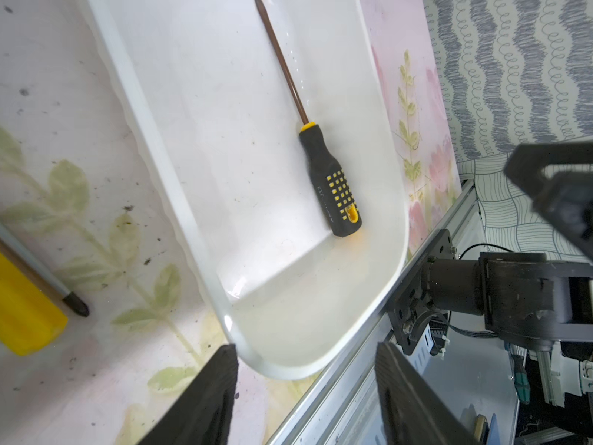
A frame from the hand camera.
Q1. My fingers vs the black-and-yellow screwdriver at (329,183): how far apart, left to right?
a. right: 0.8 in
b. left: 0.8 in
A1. a

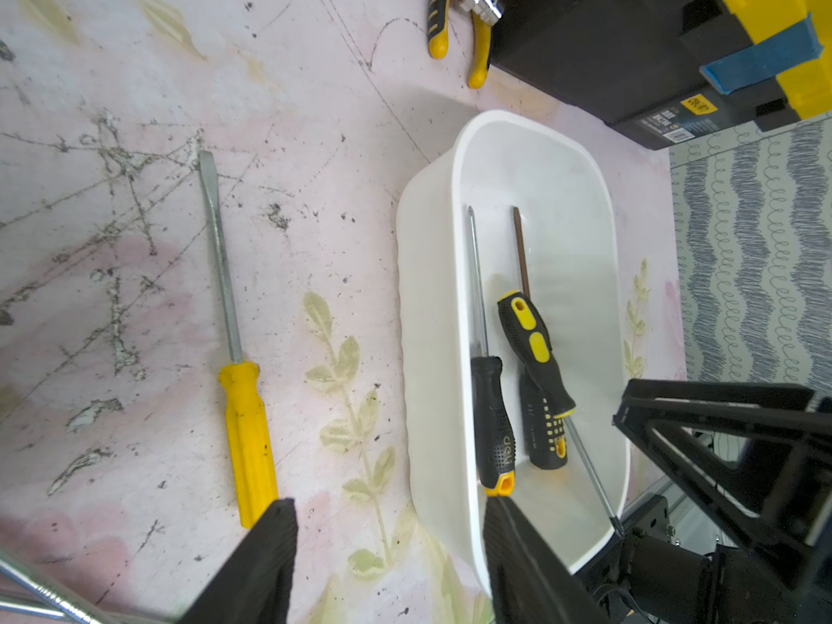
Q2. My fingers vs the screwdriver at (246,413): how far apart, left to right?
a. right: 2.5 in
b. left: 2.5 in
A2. b

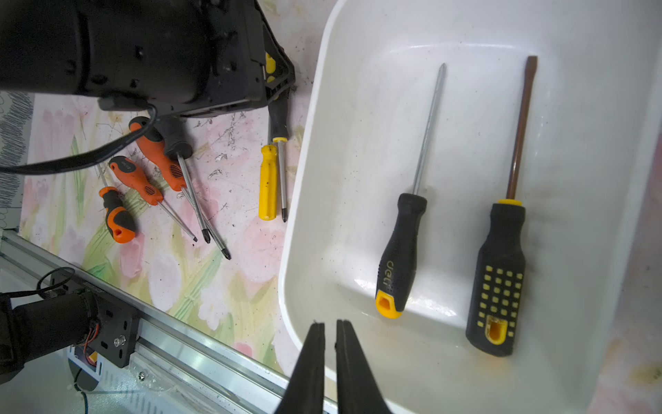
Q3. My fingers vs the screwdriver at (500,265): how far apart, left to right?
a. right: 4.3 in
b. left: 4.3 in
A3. a

